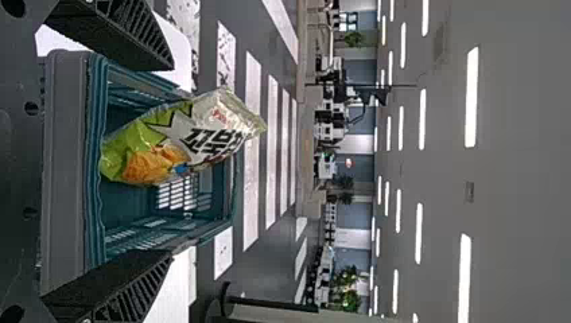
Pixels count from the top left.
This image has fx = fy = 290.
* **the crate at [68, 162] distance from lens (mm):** 220
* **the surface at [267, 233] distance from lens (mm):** 4306
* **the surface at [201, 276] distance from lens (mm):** 2316
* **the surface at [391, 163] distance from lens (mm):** 9773
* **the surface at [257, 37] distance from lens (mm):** 3561
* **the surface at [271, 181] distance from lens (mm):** 4451
